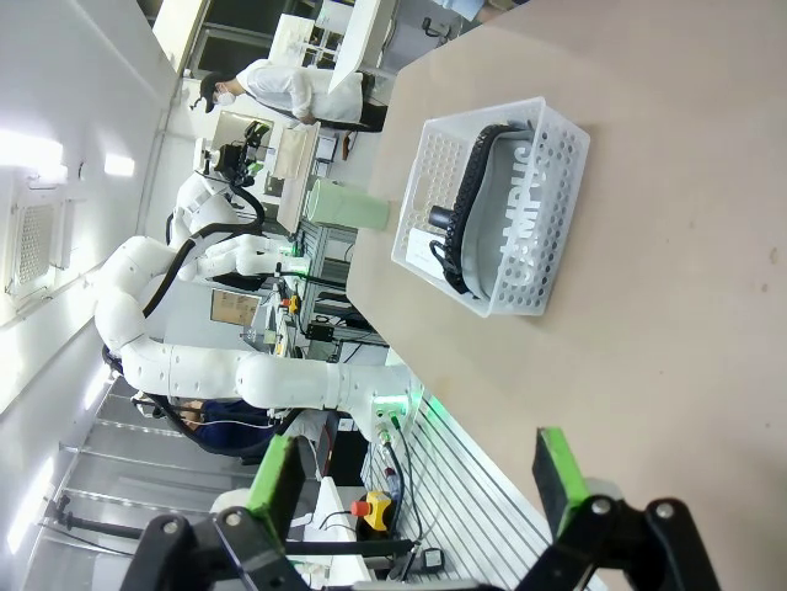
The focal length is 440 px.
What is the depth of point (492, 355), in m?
0.52
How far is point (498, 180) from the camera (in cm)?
43.2
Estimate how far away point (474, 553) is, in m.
0.68
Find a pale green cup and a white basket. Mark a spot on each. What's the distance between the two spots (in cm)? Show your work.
Pale green cup: pixel (351, 203), depth ≈ 90.8 cm
White basket: pixel (560, 160), depth ≈ 39.1 cm
Gap in the image plane ≈ 25.8 cm
Depth gap = 90.8 - 39.1 = 51.7 cm
Total distance = sqrt(gap in the image plane^2 + depth gap^2) = sqrt(25.8^2 + 51.7^2) = 57.8 cm
